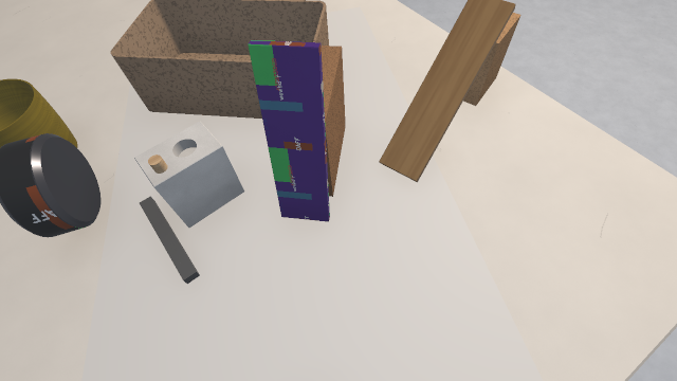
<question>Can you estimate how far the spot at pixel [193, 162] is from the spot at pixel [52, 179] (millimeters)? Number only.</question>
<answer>112</answer>
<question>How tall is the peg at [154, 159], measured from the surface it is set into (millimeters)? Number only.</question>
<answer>11</answer>
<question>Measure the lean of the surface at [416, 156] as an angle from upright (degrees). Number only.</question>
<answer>59</answer>
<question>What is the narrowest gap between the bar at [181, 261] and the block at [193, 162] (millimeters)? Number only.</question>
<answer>12</answer>
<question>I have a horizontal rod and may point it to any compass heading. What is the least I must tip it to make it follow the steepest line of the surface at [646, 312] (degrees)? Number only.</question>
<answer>0</answer>
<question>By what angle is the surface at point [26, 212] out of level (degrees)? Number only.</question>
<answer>66</answer>
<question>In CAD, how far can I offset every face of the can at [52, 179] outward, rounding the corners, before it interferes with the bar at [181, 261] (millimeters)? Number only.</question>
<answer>38</answer>
